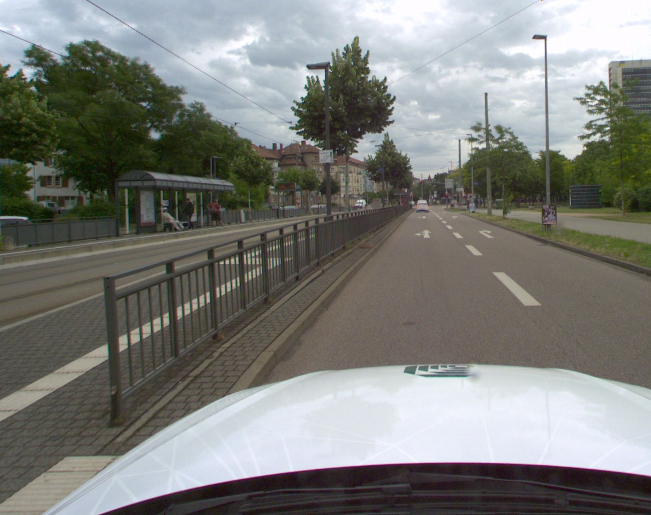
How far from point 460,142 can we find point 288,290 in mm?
65090

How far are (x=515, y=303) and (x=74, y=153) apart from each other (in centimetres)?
3419

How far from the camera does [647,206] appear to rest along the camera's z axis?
28.5m

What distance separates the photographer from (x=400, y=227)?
23.3 meters

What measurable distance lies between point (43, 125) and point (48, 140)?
0.48 m

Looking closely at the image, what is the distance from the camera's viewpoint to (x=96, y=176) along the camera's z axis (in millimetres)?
53692

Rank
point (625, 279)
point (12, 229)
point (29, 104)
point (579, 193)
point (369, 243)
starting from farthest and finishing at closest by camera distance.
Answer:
point (579, 193), point (12, 229), point (29, 104), point (369, 243), point (625, 279)

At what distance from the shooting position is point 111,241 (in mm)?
18232

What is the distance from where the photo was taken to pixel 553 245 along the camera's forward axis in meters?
13.4

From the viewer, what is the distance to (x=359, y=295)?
6.91m

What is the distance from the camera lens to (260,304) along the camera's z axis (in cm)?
605

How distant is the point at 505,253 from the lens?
1151 centimetres

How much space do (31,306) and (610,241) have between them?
13.6 m

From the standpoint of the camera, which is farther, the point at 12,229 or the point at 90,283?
the point at 12,229

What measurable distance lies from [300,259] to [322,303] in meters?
1.65

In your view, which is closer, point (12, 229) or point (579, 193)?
point (12, 229)

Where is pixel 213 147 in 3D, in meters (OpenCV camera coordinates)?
(-9.56, -9.97, 41.92)

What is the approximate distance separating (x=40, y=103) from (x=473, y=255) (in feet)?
47.4

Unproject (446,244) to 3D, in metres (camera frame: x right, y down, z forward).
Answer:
(4.27, -0.39, 14.50)

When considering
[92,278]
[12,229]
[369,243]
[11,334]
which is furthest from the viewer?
[12,229]

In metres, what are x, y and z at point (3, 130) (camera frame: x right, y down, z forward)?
(-9.47, -3.99, 15.71)

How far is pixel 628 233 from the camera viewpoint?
44.3 feet

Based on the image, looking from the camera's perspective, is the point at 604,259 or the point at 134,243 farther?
the point at 134,243
